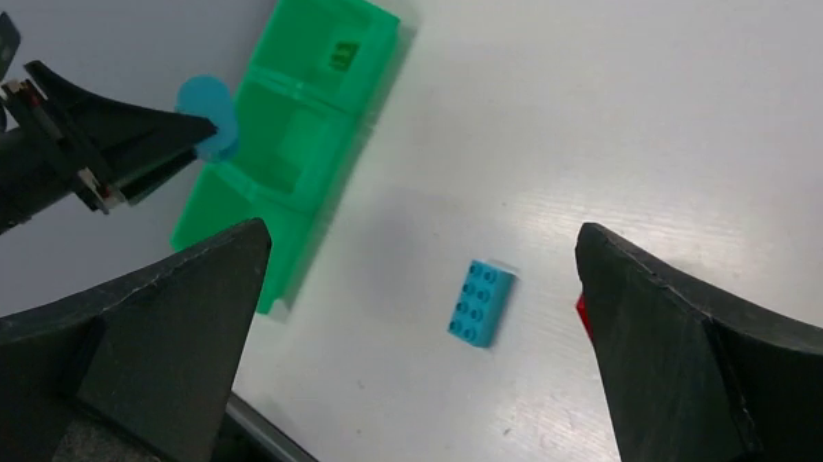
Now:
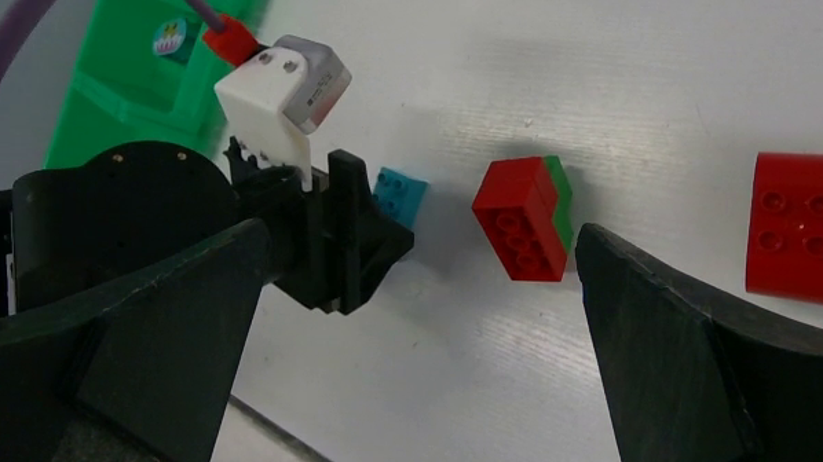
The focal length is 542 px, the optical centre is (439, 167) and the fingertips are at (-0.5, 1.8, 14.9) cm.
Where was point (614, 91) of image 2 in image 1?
[707, 207]
